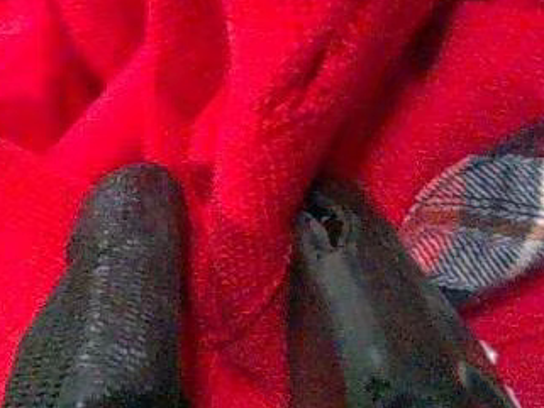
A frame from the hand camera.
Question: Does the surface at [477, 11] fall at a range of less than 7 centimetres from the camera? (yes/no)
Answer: no

